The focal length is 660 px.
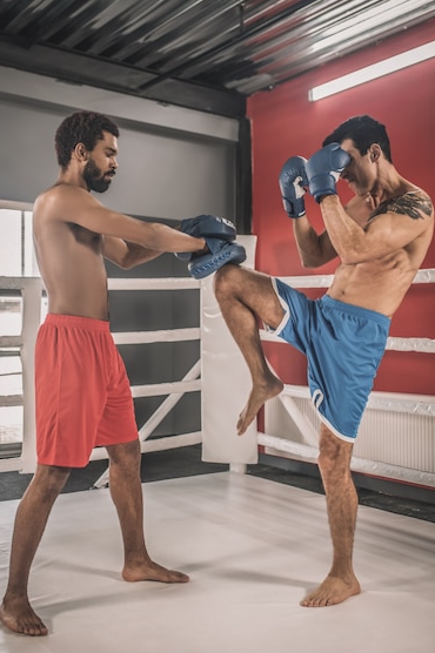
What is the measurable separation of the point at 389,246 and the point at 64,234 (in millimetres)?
1129

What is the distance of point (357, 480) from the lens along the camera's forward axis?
13.6ft

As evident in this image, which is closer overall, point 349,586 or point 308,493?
point 349,586

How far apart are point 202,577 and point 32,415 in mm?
1651

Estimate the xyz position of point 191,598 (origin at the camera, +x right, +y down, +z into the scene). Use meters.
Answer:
(-0.09, 0.95, 2.32)

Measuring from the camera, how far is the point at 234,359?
434cm

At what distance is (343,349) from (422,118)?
2078 mm

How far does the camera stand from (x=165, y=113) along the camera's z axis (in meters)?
4.55

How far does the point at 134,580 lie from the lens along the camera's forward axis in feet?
8.12

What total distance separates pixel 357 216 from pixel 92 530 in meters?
1.90

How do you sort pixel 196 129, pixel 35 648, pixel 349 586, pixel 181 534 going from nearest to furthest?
1. pixel 35 648
2. pixel 349 586
3. pixel 181 534
4. pixel 196 129

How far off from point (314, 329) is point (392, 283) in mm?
332

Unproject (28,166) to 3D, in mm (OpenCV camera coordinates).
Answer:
(-1162, -988, 4045)

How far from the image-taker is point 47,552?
9.19ft

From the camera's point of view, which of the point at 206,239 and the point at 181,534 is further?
the point at 181,534

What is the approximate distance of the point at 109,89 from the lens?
4.30m

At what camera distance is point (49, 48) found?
4.02 m

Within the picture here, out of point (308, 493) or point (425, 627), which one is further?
point (308, 493)

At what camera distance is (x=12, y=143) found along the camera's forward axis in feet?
13.0

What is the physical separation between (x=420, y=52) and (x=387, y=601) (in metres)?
2.96

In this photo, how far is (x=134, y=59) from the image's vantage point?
4372mm

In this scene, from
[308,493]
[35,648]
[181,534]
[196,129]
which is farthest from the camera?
[196,129]

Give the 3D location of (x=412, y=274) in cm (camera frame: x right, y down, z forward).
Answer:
(73, -20, 248)
